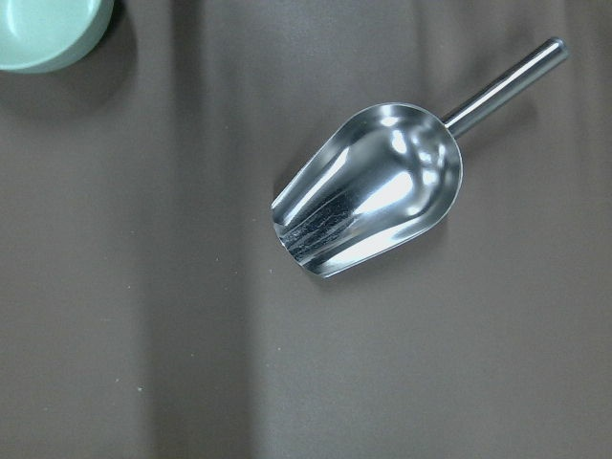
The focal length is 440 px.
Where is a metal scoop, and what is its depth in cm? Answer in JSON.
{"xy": [368, 191], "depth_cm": 33.3}
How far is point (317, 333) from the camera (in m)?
0.353
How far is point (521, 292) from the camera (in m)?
0.349
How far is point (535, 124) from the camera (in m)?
0.348
